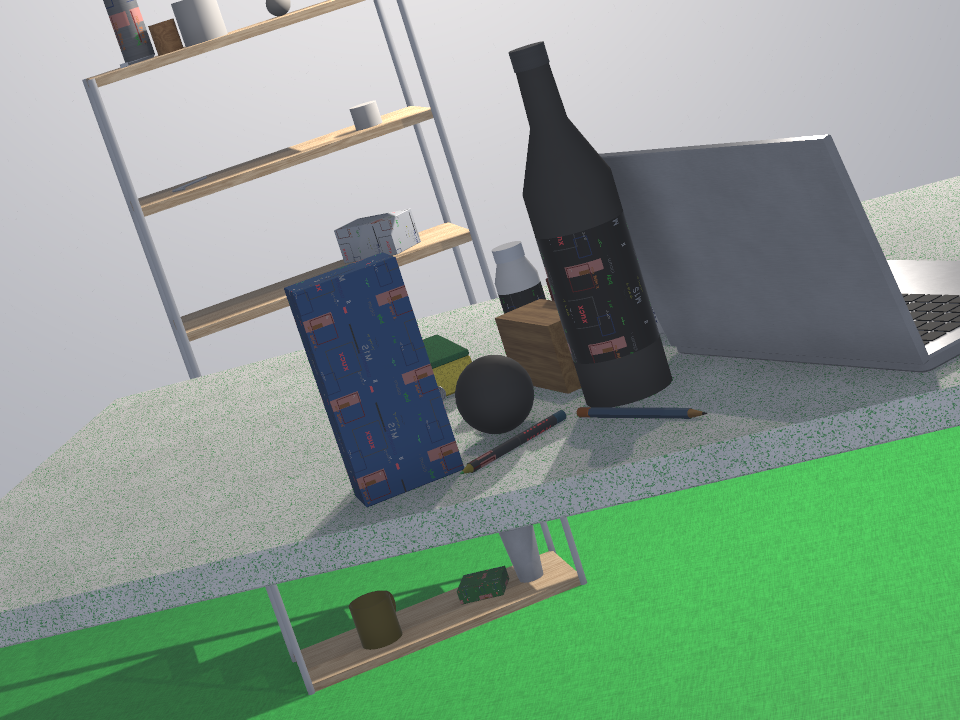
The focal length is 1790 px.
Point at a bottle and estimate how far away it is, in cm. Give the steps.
Pixel: (586, 248)
Edges: (525, 46), (632, 402)
Size in pixels = √((632 − 525)² + (402 − 46)²) = 372 px
Actual size ≈ 30.3 cm
Depth = focal length × actual size ÷ size in pixels = 1790 × 30.3 ÷ 372 = 145.8 cm
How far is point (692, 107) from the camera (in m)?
5.11
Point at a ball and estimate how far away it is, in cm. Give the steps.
Pixel: (494, 394)
Edges: (455, 394), (533, 394)
Size in pixels = 533 − 455 = 78 px
Actual size ≈ 6.5 cm
Depth = focal length × actual size ÷ size in pixels = 1790 × 6.5 ÷ 78 = 149.2 cm
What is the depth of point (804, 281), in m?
1.37
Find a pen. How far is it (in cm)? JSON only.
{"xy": [514, 442], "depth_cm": 145.1}
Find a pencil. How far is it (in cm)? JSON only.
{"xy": [638, 412], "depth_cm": 142.5}
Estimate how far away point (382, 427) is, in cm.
141.8
